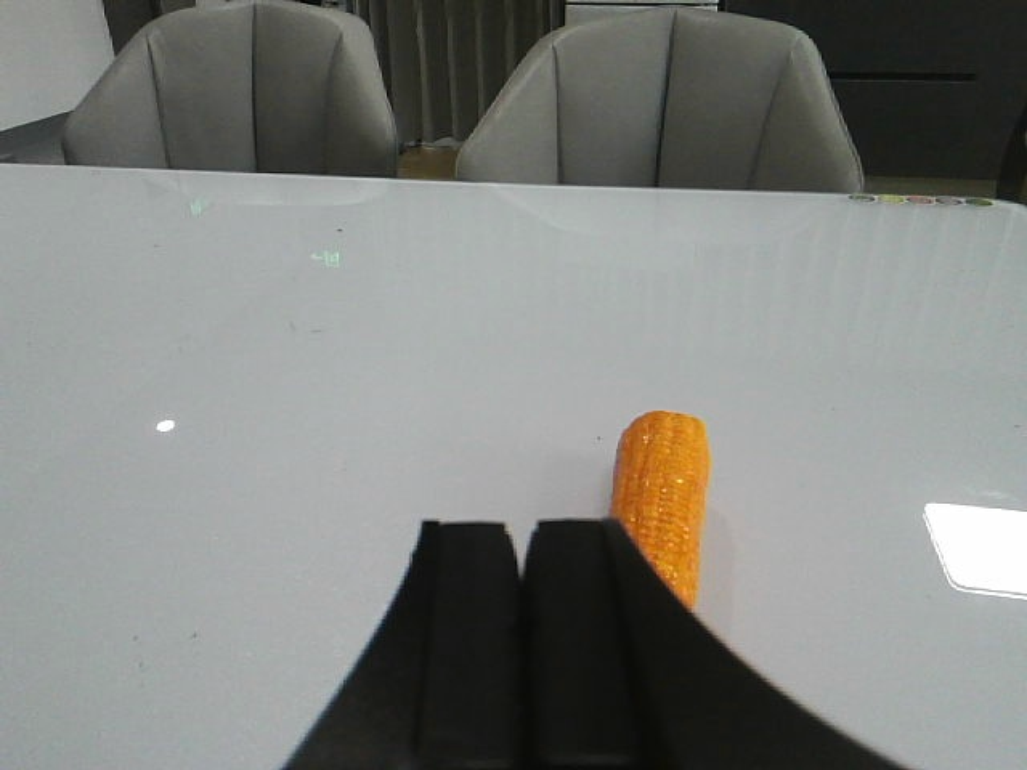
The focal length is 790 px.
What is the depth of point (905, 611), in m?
0.330
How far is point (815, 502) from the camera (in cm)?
39.1
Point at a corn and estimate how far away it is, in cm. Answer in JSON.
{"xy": [661, 496], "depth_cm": 33.6}
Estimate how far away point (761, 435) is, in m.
0.444
